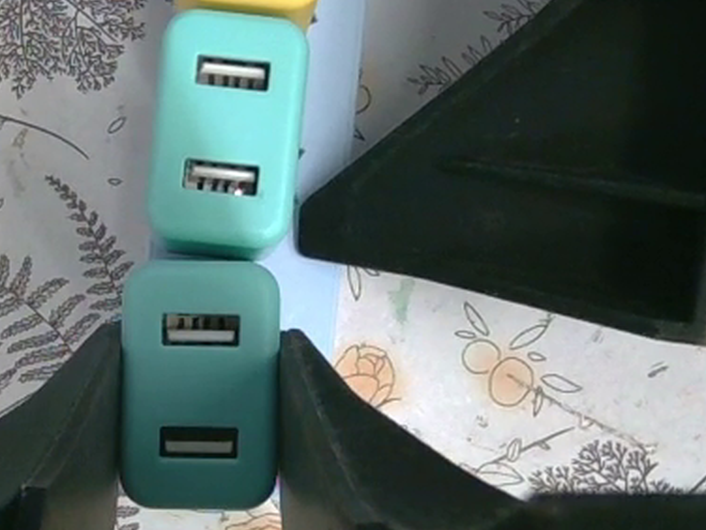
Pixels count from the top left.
Query: Range to point [545, 164]? Round it.
Result: 16 centimeters
Query: For this image, is point [233, 450] less than 5.9 centimeters away from the camera? (yes/no)
Result: no
Query: Estimate the distance between the camera and point [96, 401]. Round it.
Result: 10 centimeters
Query: Work out whether point [89, 459] or point [158, 453] is the more distant one.
Result: point [158, 453]
Query: Give me the range from the camera to point [235, 386]. Round it.
Result: 13 centimeters
Query: Could you tell me how far apart point [89, 459] and point [545, 164] really are? Round it.
Result: 10 centimeters
Query: Is point [442, 17] more distant from the camera than 30 centimeters? (yes/no)
Result: no
